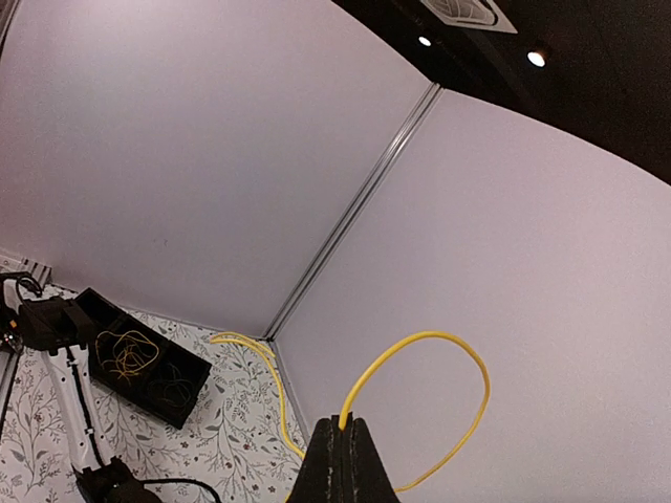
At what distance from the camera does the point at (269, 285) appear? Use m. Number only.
1.075
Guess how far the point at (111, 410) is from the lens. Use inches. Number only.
23.0
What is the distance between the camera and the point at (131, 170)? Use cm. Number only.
73.8
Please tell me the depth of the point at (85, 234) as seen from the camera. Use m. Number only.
0.764
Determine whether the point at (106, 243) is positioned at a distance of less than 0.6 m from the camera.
no
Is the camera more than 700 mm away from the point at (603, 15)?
yes
